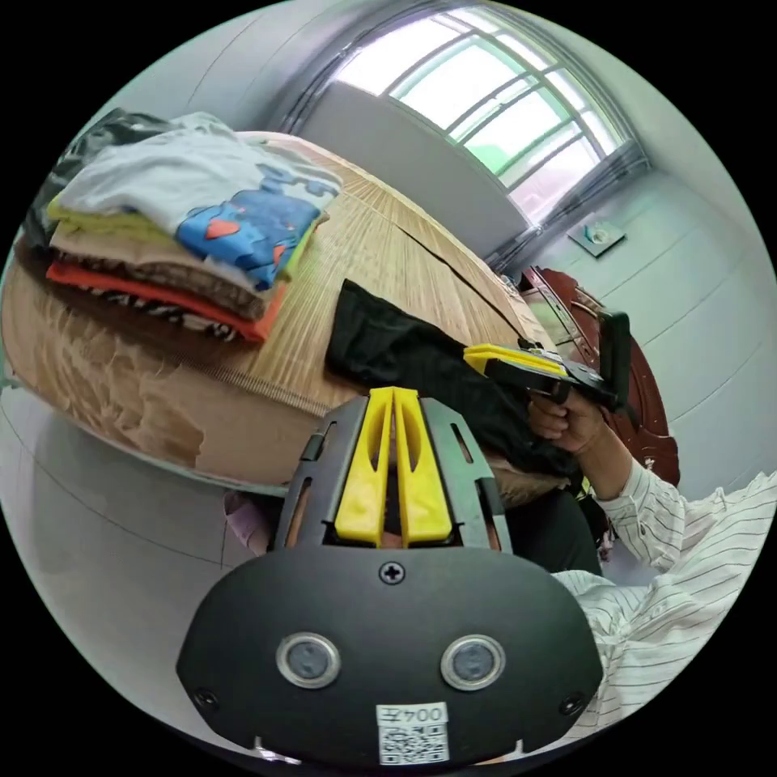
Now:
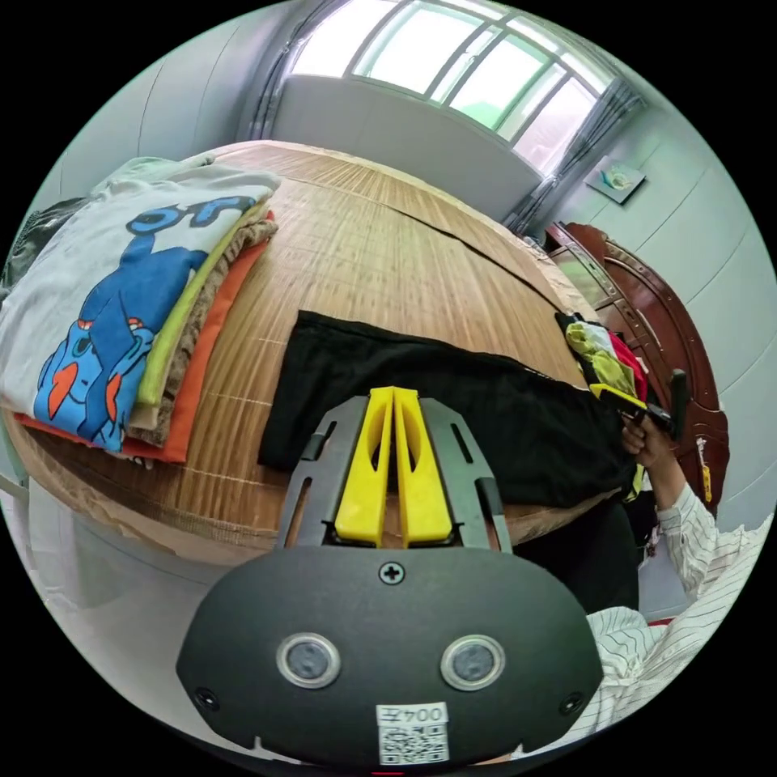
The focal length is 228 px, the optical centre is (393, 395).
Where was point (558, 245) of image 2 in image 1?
[530, 286]
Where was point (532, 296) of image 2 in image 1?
[502, 323]
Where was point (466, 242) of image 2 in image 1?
[453, 268]
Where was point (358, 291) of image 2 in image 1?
[380, 281]
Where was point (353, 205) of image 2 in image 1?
[373, 218]
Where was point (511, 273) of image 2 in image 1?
[486, 302]
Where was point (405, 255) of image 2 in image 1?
[409, 267]
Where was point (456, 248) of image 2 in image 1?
[445, 272]
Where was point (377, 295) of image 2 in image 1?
[392, 288]
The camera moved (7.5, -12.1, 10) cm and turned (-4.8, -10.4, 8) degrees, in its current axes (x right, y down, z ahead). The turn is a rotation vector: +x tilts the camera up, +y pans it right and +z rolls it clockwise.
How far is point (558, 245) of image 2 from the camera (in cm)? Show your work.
In image 1: (530, 286)
Lens distortion: too large to triangulate
Depth ~ 158.7 cm
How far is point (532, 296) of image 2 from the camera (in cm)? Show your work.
In image 1: (502, 323)
Lens distortion: too large to triangulate
Depth ~ 82.2 cm
